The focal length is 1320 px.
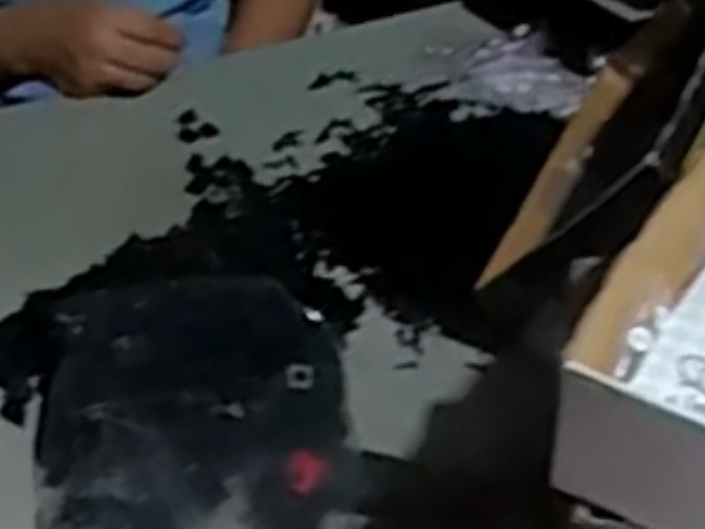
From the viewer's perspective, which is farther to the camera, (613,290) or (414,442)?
(414,442)

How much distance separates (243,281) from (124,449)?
133 mm

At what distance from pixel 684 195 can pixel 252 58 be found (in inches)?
21.31

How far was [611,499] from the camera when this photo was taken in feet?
1.627

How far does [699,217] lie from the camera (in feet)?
1.912

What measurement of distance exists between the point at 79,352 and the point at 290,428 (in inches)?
5.22

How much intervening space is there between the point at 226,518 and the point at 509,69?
47.7cm

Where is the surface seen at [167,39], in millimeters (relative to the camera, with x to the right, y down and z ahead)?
(-140, -170, 1034)

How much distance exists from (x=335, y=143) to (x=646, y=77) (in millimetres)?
232

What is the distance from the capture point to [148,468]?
682 mm

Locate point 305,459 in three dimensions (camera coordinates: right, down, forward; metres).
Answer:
(-0.026, 0.105, 0.706)

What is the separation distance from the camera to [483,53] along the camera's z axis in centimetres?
104.8

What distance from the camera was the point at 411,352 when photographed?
79.7cm

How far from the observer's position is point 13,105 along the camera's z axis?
995 mm

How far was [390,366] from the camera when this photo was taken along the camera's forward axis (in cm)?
78.8

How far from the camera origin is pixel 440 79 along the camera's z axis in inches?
40.49

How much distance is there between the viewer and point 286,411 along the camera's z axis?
0.716 metres

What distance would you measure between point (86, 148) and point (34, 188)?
0.174 feet

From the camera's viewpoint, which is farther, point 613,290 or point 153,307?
point 153,307

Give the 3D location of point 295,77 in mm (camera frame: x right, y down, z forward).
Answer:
(-43, -141, 1025)
